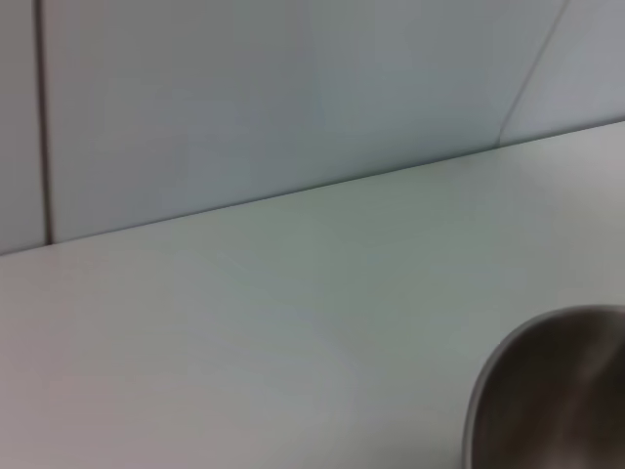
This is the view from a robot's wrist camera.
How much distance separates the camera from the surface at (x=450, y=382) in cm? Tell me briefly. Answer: The surface at (x=450, y=382) sits 32.8 centimetres from the camera.
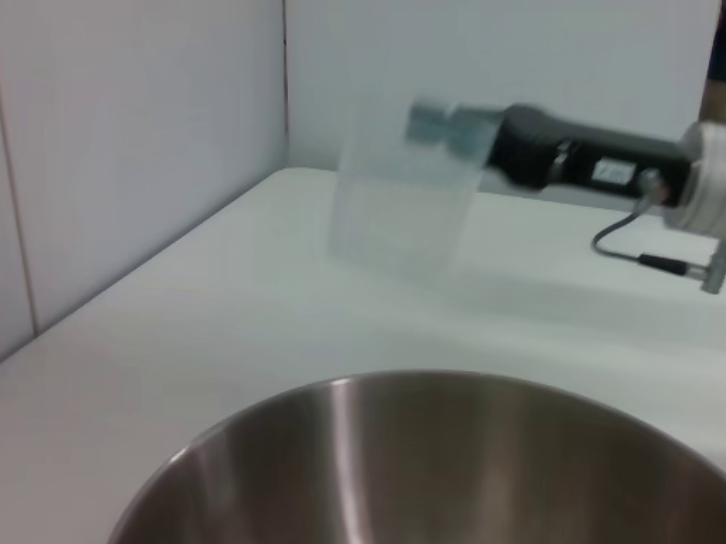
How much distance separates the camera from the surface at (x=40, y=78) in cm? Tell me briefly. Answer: The surface at (x=40, y=78) sits 53.1 centimetres from the camera.
